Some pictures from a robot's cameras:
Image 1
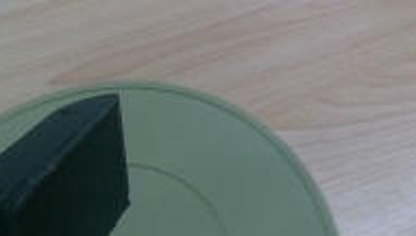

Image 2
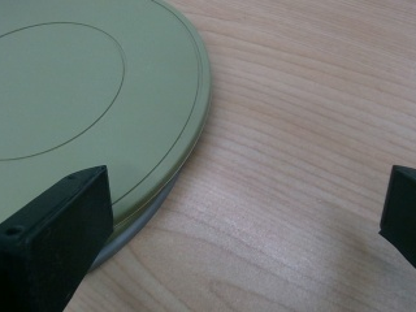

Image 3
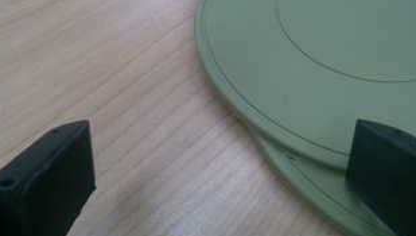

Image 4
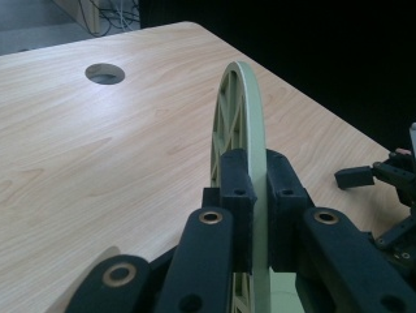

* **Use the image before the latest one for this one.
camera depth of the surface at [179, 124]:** 5.1 inches
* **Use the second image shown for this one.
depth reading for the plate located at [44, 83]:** 4.5 inches
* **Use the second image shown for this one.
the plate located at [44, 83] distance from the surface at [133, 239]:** 2.8 inches
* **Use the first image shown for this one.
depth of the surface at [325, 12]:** 8.9 inches
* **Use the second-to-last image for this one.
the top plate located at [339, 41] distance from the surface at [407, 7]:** 1.5 inches
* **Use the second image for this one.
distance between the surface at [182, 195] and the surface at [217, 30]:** 4.0 inches
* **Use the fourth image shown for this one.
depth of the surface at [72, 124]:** 12.1 inches
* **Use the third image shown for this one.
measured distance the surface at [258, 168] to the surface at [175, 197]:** 1.4 inches
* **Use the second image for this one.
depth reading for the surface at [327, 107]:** 5.2 inches
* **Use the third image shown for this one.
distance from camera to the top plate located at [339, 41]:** 4.7 inches
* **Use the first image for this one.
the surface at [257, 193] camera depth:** 6.9 inches
